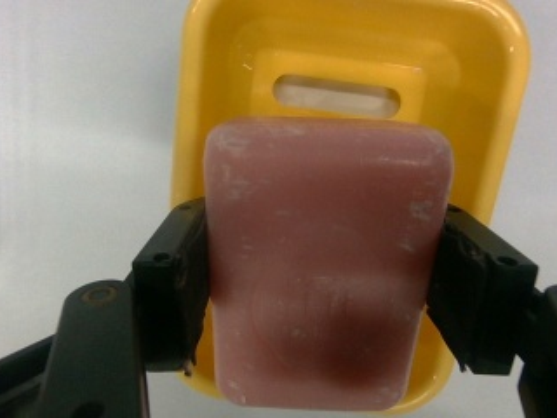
**From the camera's viewpoint, is point (241,185) closer in than the yellow soap dish located at (465,105)? (yes/no)**
Yes.

**What's the distance to point (157,143) from the camera position, in centimetres?**
~13.8 centimetres.

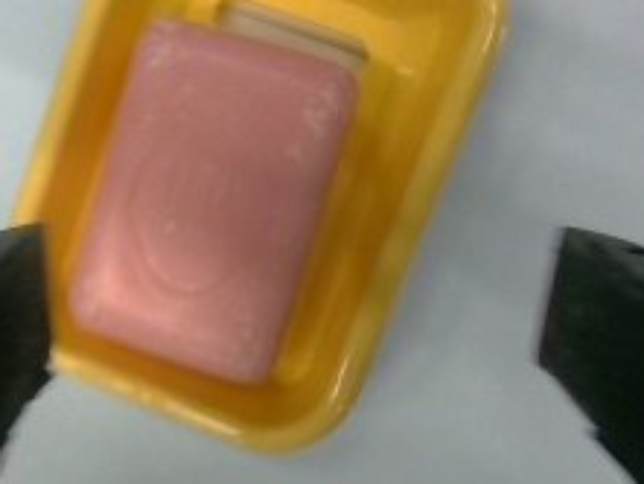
**From the camera's viewpoint, is point (502,482) closer in than point (266,199)? (yes/no)**
No.

**What's the distance to the pink soap bar located at (214,220) from the camera position, in centimetres?**
~14.0 centimetres.

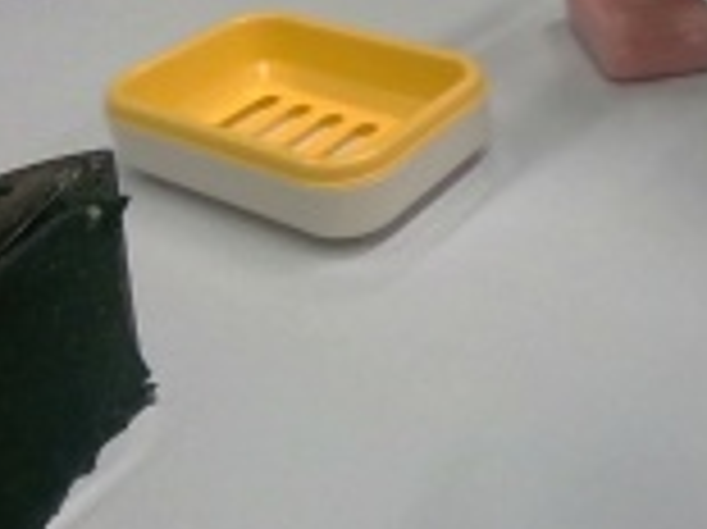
**From the camera's viewpoint, is point (239,294) closer in than point (230,462)? (yes/no)**
No.

**What's the distance to the yellow soap dish located at (298,116) from the camera position, in centimetres?**
~41.1 centimetres.

